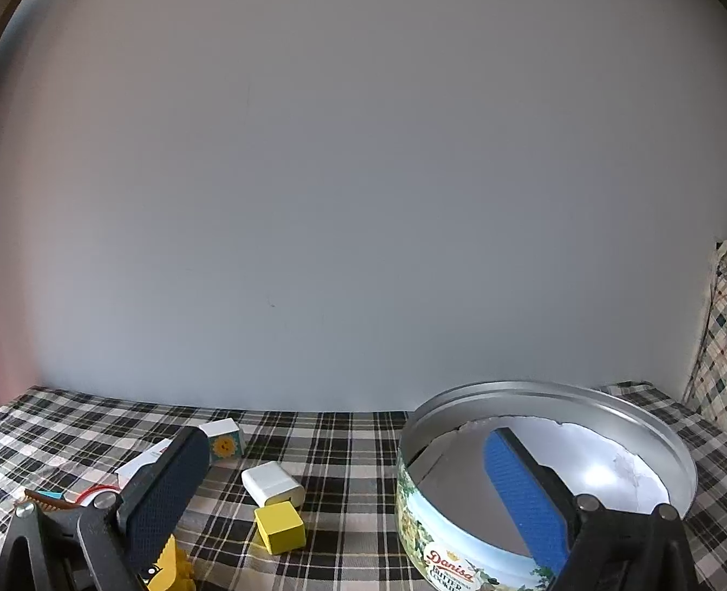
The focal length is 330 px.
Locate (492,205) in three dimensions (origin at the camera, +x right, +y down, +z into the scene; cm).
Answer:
(15.9, -11.4, 38.0)

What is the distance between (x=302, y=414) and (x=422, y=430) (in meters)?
0.172

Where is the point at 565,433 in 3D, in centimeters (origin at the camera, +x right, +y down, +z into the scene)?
(23.0, 14.6, 30.0)

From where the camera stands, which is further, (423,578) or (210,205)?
(210,205)

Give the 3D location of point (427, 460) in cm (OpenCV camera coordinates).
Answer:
(6.2, 15.3, 28.1)

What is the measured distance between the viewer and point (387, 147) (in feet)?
1.206

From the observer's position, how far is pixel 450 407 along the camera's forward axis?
0.313 meters

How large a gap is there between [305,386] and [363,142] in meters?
0.306

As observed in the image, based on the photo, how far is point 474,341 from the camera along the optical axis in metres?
0.402

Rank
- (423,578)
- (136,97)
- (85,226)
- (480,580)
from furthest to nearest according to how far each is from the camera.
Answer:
1. (85,226)
2. (136,97)
3. (423,578)
4. (480,580)

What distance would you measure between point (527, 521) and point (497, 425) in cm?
29.2

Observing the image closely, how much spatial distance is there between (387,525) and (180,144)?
0.480 metres

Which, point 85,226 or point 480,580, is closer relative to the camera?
point 480,580

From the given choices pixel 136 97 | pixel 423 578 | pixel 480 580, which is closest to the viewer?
pixel 480 580

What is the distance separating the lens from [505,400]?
0.333m

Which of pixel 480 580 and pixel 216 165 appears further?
pixel 216 165

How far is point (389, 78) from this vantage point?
352 millimetres

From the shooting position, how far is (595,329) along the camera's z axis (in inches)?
16.07

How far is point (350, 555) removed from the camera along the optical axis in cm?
17.6

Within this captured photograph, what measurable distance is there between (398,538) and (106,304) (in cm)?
47.5

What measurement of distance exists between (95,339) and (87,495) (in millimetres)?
286

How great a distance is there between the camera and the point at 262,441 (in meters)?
0.325

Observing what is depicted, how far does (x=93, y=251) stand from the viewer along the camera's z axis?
14.62 inches
